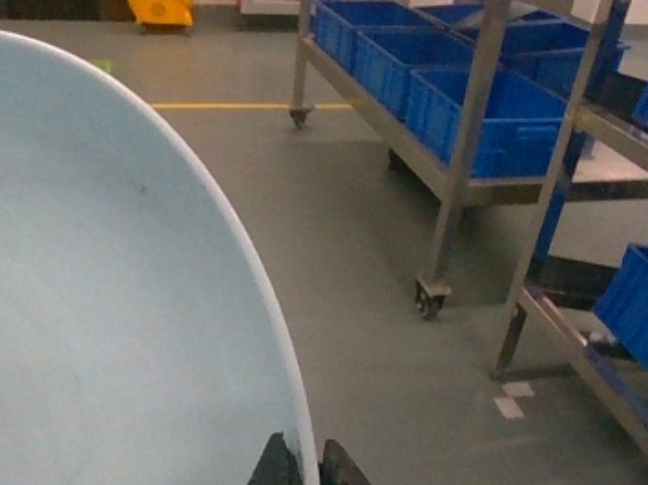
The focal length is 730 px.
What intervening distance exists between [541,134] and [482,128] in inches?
6.49

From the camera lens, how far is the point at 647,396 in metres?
1.56

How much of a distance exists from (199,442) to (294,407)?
22 mm

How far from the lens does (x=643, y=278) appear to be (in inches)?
59.03

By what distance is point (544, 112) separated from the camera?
206.1 cm

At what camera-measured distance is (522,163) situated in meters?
1.91

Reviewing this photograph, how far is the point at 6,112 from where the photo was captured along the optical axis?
0.422 feet

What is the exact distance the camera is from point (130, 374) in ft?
0.38

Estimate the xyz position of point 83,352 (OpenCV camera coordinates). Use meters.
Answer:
(-0.041, 0.019, 0.120)

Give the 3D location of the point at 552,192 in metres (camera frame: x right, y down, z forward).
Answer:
(0.462, -0.100, 1.583)

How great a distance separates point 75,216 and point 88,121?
17 mm

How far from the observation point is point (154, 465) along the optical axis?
0.360ft

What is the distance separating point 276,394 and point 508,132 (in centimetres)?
183.0

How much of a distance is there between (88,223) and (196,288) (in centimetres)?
2.7

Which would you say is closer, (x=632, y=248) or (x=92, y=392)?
(x=92, y=392)

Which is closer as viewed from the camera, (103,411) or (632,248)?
(103,411)

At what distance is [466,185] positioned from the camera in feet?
6.03

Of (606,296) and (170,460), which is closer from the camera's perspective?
(170,460)

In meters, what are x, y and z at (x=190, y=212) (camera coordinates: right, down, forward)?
(-0.020, -0.004, 0.108)

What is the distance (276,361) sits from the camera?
0.09 metres
